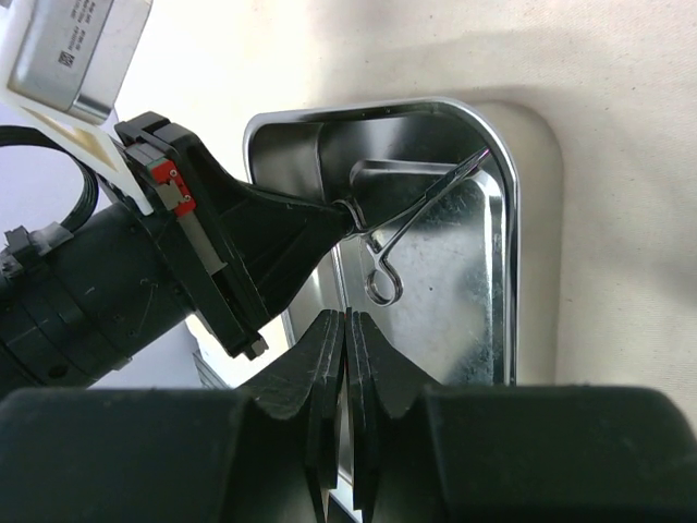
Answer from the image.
camera to the spot at pixel (578, 202) distance pls
A: 3.2 inches B: 5.8 inches
B
Tell me the distance between the camera and the spot at pixel (506, 28).
A: 5.7 inches B: 1.4 inches C: 2.2 inches D: 3.5 inches
A
Given the spot at pixel (429, 31) and the spot at pixel (511, 356), return the one closer to the camera.
A: the spot at pixel (429, 31) B: the spot at pixel (511, 356)
B
Could you check which is nearer to the camera, the spot at pixel (292, 390) or the spot at pixel (20, 102)?
A: the spot at pixel (292, 390) B: the spot at pixel (20, 102)
A
what depth is the spot at pixel (538, 51) at
A: 2.2 inches B: 8.7 inches C: 3.5 inches D: 5.5 inches
D
How much is the distance from the spot at pixel (506, 28) to the spot at pixel (578, 202)?
A: 4.5 inches B: 2.5 inches
B
The spot at pixel (511, 356) and the spot at pixel (20, 102): distance?
A: 6.7 inches B: 3.2 inches C: 0.7 inches D: 1.5 inches
A
How far are the spot at pixel (429, 31) and the spot at pixel (292, 390) from each other?
A: 6.0 inches B: 10.1 inches
A
